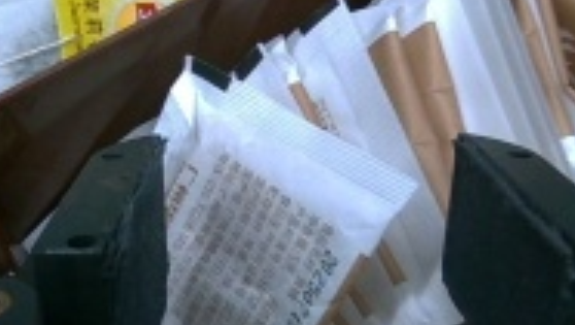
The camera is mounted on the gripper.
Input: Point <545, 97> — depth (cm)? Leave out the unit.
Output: 11.2
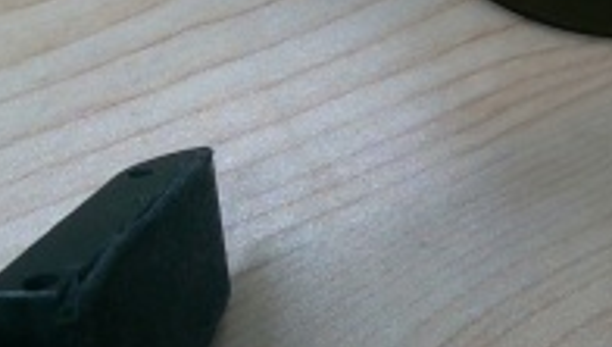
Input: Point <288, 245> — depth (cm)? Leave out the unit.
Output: 10.5
